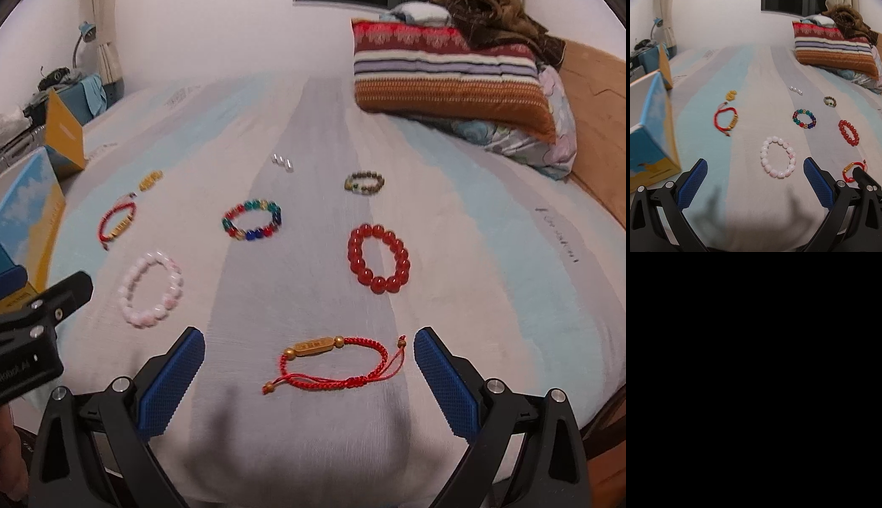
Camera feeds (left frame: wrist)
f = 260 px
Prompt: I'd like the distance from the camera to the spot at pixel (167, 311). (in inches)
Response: Looks like 7.4 in.

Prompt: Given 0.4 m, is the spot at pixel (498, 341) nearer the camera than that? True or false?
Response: True

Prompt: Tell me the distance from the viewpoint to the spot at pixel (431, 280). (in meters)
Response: 0.230 m.

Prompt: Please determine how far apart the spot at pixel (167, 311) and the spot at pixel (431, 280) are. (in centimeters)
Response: Around 23.8 cm.

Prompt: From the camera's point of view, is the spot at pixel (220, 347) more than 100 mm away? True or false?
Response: True

